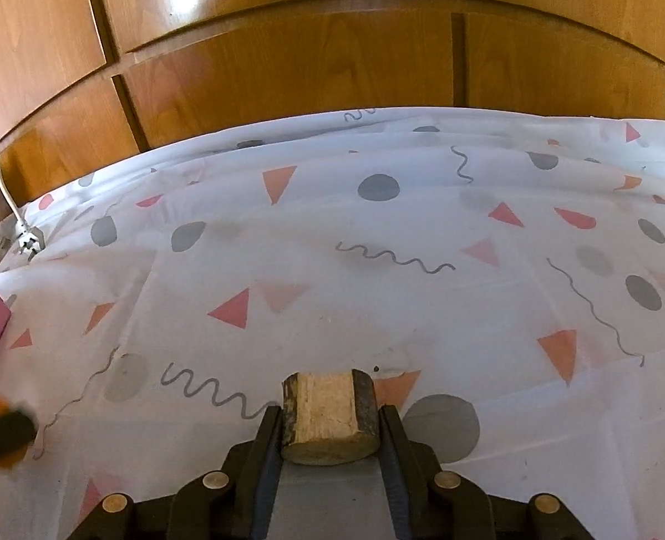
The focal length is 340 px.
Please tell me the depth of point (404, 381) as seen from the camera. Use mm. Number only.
130
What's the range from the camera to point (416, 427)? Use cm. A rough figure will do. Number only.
11
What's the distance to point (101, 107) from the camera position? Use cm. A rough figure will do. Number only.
33
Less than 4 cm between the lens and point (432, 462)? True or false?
False.
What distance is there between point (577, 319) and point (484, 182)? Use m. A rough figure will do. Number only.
0.13
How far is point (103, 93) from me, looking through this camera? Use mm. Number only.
316
